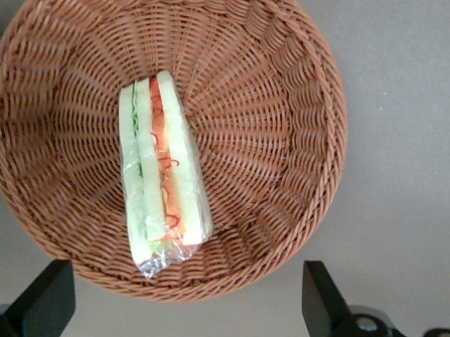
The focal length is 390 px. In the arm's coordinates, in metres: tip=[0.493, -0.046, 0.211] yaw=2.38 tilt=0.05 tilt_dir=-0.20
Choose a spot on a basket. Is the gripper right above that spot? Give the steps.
Basket: pixel (138, 10)
Where the gripper would land: (213, 159)
Error right in the picture ≈ -0.062 m
Error up in the picture ≈ 0.130 m
Picture right, in the arm's axes = (cos(yaw), sin(yaw)) = (cos(2.38), sin(2.38)) = (-0.724, 0.690)
Picture up, in the arm's axes = (-sin(yaw), cos(yaw)) = (-0.690, -0.724)
Move = error right × picture right + error up × picture up = -0.062 × (-0.724, 0.690) + 0.130 × (-0.690, -0.724) = (-0.045, -0.137) m
Target = tip + move = (0.493, -0.046) + (-0.045, -0.137) = (0.448, -0.183) m
Distance to move = √((-0.045)² + (-0.137)²) = 0.144 m
Lined up (within 0.02 m)? 0.144 ≥ 0.02, so no
